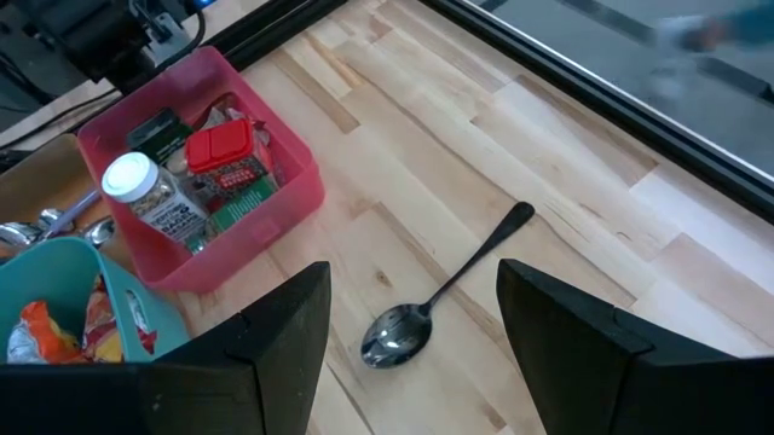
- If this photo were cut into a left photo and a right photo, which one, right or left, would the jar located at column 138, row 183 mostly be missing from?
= right
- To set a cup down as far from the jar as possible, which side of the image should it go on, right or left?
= right
